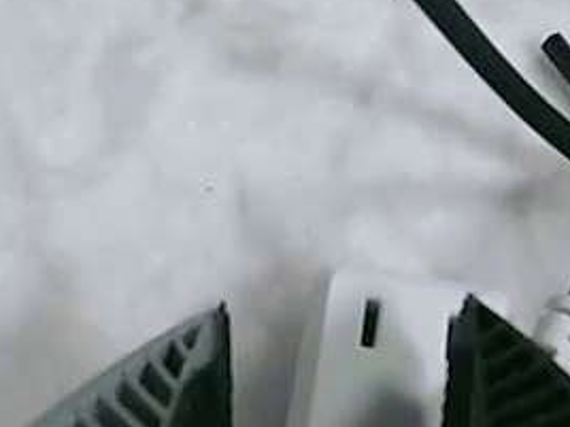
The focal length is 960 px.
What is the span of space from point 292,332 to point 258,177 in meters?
0.024

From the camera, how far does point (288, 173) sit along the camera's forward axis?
0.491 ft

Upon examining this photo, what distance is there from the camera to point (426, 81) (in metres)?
0.156

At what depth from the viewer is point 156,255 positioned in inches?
5.67

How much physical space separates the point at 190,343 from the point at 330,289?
0.079 ft

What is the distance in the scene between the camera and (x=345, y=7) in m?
0.159

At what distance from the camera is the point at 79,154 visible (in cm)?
14.8

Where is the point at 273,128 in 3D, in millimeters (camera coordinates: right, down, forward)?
(-2, -13, 152)

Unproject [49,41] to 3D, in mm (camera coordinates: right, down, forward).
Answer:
(-38, -28, 154)

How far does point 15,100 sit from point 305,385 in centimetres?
6.3

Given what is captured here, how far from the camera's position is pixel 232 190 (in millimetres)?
148

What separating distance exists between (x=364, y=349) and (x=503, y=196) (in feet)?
0.114

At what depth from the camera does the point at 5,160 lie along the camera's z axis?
0.483 ft

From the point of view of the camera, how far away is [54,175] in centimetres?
14.7

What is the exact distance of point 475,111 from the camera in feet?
0.509

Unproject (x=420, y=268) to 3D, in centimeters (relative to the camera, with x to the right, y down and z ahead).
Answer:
(2.0, 0.8, 14.7)
